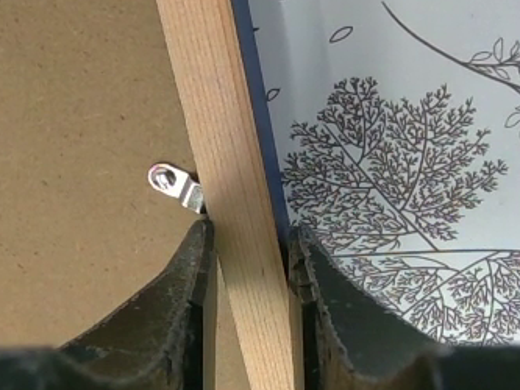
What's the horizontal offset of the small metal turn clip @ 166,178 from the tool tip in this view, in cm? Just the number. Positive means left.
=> 2.2
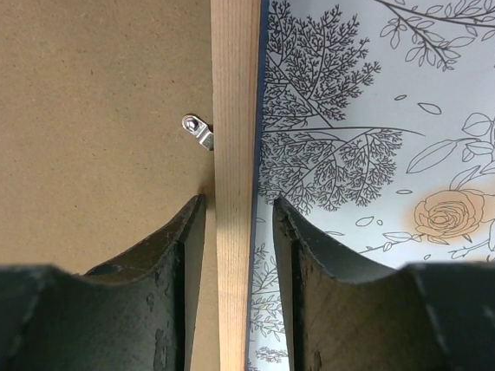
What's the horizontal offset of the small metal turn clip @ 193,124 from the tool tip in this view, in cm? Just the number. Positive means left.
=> 1.8
